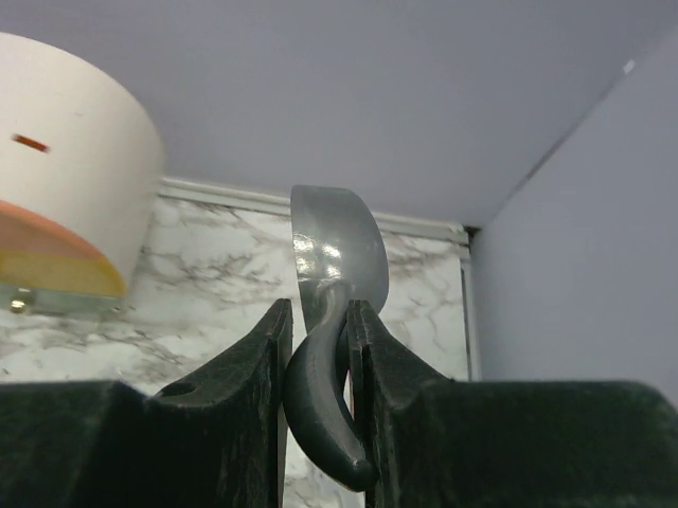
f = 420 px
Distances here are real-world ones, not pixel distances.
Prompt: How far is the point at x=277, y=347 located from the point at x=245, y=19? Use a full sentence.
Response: As the crow flies, the point at x=277, y=347 to the point at x=245, y=19 is 39.8 cm.

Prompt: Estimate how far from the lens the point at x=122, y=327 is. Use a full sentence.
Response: Seen from the camera, the point at x=122, y=327 lies at a depth of 50.8 cm.

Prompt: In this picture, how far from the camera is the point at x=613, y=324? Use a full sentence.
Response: The point at x=613, y=324 sits 39.2 cm from the camera.

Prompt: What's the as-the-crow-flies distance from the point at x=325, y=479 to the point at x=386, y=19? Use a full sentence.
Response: The vector from the point at x=325, y=479 to the point at x=386, y=19 has a length of 49.0 cm.

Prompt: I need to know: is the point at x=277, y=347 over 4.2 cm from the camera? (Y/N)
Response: Y

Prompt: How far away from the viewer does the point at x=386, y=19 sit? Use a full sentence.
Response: The point at x=386, y=19 has a depth from the camera of 39.2 cm.

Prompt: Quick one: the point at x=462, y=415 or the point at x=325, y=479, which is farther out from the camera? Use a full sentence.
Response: Checking the point at x=325, y=479 against the point at x=462, y=415, the farther from the camera turns out to be the point at x=325, y=479.

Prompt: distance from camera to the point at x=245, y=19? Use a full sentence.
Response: The point at x=245, y=19 lies at roughly 40.2 cm from the camera.

